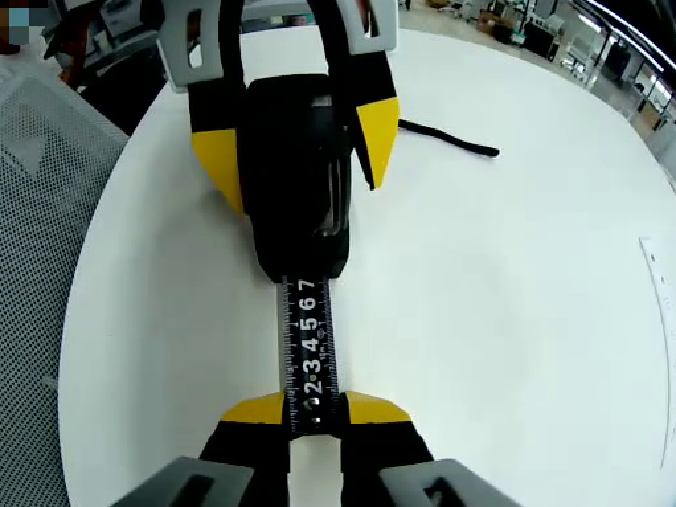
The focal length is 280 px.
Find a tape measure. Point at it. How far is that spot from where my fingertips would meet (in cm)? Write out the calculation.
Where the fingertips would meet: at (325, 392), depth ≈ 12.5 cm
Tape measure: at (311, 389), depth ≈ 11.3 cm
Forward = object depth - fingertip depth = 11.3 - 12.5 = -1.2 cm
Right of the fingertips ≈ -0.7 cm
Down from the fingertips ≈ -0.7 cm
Distance = √(forward² + right² + down²) = √((-1.2)² + (-0.7)² + (-0.7)²) = 1.6 cm
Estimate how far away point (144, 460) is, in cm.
10.6
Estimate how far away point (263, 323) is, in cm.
14.2
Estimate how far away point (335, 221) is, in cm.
11.5
